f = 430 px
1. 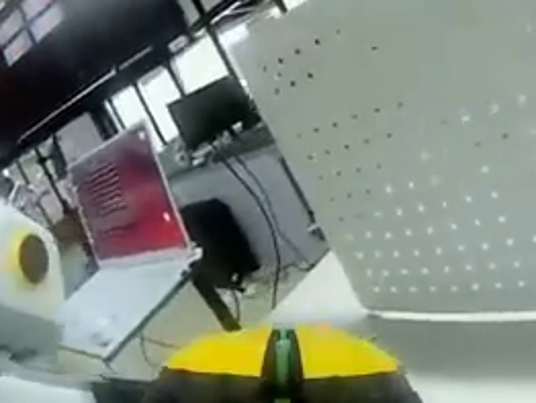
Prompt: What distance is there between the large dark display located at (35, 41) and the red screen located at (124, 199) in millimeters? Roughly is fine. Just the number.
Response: 339

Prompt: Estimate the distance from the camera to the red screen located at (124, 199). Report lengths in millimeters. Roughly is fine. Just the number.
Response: 808

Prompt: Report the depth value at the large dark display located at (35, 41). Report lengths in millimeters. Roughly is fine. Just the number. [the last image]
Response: 634

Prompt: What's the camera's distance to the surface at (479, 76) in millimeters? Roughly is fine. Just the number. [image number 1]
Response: 291

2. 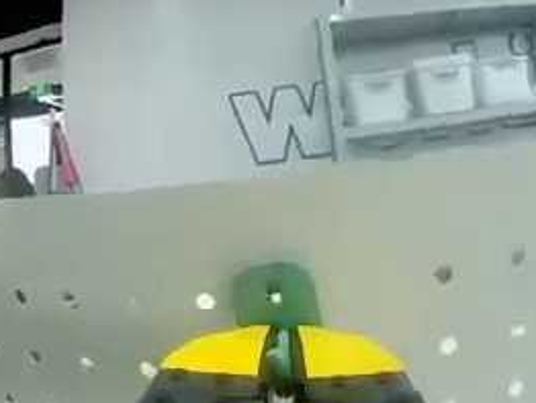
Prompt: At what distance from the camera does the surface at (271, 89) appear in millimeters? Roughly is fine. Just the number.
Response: 2602

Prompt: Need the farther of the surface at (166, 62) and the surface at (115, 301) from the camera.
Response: surface at (166, 62)

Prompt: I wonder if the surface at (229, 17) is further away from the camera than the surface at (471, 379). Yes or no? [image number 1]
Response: yes

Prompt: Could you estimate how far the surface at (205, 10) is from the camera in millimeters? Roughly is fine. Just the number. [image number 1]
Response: 4606

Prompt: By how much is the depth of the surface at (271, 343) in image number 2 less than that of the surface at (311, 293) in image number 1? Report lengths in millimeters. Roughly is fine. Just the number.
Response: 568

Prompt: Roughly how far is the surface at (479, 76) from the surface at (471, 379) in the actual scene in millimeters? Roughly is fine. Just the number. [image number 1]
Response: 280

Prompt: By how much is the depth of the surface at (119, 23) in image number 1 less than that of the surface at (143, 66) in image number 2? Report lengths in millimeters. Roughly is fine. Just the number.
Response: 1955

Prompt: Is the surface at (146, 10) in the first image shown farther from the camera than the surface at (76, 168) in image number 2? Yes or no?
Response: no

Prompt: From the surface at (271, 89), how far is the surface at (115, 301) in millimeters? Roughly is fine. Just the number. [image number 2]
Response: 2568

